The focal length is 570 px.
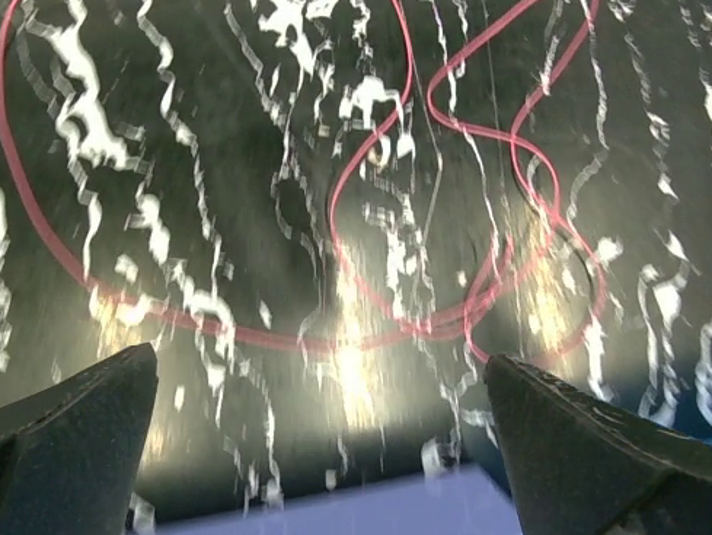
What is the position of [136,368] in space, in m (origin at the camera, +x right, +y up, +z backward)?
(-0.050, -0.023, -0.127)

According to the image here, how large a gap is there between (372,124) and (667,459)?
0.224 metres

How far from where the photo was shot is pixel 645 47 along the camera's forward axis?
0.302 meters

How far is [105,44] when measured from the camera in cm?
25.3

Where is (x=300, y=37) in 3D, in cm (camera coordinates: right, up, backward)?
(-2.6, 10.7, -26.9)

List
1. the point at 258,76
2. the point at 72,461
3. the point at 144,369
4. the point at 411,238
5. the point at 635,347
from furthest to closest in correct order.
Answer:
the point at 635,347 > the point at 411,238 > the point at 258,76 > the point at 144,369 > the point at 72,461

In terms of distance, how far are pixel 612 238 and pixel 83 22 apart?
281mm

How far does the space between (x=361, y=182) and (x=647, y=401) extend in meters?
0.206

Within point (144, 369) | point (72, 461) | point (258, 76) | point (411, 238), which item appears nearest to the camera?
point (72, 461)

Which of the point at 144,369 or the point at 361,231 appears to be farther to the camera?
the point at 361,231

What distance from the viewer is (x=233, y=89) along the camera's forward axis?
0.871 feet

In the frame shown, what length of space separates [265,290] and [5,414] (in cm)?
18.8

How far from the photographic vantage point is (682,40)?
0.305 meters

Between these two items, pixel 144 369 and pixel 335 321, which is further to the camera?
pixel 335 321

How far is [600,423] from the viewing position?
0.320ft

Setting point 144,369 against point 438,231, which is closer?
point 144,369

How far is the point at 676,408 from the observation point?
1.083 feet

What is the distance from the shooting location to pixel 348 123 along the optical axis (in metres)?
0.277

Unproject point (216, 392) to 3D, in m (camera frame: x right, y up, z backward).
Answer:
(-0.070, -0.063, -0.279)

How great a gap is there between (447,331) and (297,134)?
0.125 m

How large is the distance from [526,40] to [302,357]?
0.194 meters

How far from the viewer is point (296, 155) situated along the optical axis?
0.274 metres

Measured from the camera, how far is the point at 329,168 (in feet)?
0.912
